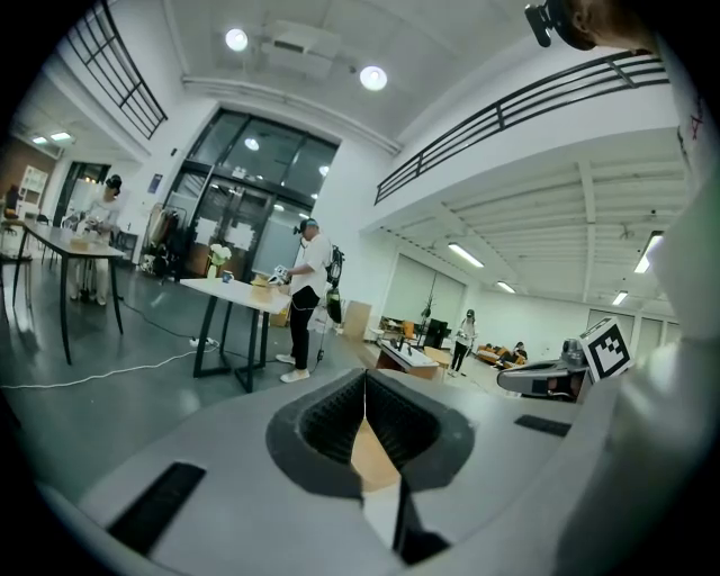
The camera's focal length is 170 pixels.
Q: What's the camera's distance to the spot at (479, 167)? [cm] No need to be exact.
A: Roughly 127 cm.
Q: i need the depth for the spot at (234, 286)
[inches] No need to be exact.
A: Around 47 in.
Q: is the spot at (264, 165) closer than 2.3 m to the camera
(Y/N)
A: N
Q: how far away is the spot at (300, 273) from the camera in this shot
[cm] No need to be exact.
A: The camera is 150 cm from the spot at (300, 273).
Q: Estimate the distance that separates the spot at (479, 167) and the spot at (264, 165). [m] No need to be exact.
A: I get 4.20 m.
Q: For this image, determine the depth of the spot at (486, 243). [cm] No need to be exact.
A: 295 cm.
